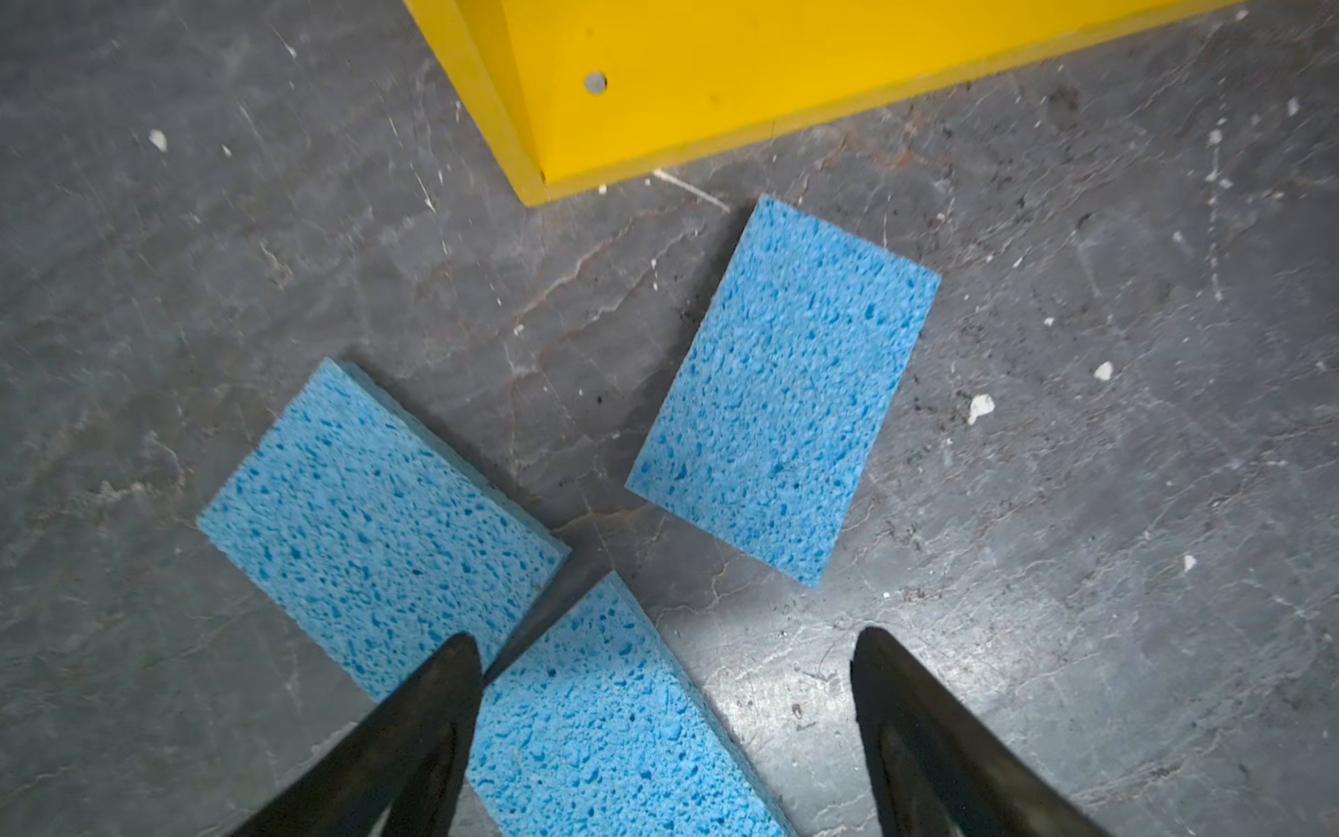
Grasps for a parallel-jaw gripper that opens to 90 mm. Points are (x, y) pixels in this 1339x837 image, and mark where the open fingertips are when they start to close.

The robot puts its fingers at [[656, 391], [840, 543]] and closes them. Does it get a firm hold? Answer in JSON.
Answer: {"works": true}

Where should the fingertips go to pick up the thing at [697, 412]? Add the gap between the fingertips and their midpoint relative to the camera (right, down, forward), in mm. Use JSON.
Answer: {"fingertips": [[679, 335], [886, 438]], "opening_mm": 90, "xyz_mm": [45, -6, 187]}

